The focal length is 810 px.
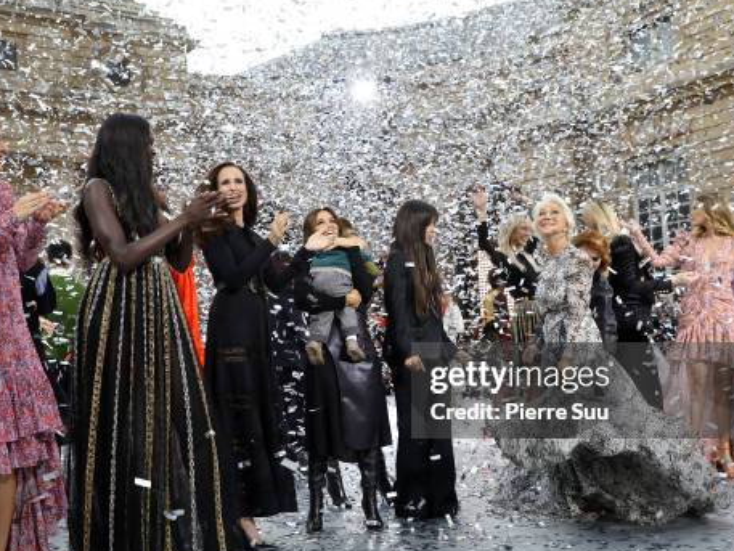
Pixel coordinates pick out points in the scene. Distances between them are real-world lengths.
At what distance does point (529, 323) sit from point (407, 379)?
3.47 meters

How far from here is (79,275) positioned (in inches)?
256

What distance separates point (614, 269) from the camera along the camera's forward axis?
20.9ft

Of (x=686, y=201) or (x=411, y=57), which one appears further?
(x=686, y=201)

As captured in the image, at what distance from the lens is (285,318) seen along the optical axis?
5.97 meters

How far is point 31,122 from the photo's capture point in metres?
15.1

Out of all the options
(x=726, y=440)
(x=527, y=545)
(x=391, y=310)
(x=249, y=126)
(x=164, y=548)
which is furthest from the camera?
(x=249, y=126)

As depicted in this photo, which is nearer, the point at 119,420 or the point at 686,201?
the point at 119,420

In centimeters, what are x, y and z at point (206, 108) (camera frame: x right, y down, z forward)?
(-197, -205, 988)

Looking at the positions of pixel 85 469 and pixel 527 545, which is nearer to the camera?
pixel 85 469

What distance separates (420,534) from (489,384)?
4.04 m

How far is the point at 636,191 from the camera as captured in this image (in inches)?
562

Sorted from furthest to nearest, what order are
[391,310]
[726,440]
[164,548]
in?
[726,440], [391,310], [164,548]

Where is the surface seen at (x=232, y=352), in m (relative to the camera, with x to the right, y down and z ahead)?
(-0.65, 0.37, 3.88)

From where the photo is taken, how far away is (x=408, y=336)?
472 cm

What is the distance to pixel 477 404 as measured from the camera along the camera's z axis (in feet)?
32.1

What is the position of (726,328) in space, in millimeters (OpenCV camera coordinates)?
(2644, 391, 6135)

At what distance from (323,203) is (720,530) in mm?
6515

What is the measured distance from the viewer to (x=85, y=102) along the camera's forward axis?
1089 centimetres

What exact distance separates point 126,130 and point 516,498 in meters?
3.20

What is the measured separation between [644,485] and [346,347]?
175 cm

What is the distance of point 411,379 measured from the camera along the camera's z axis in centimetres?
476

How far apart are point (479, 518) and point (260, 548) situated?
1345mm
